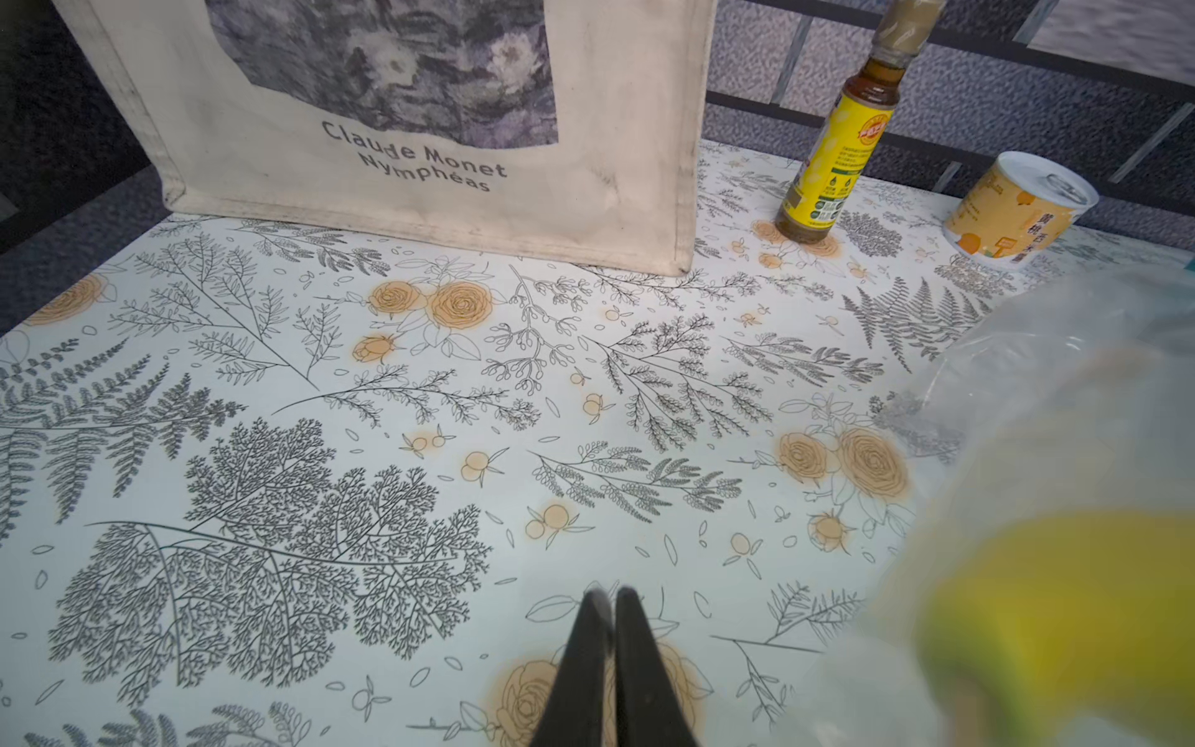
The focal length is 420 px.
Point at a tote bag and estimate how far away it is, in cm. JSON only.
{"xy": [492, 126], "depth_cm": 21.4}
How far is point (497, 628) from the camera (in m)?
0.171
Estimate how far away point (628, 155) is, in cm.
25.7
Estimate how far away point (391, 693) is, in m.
0.155
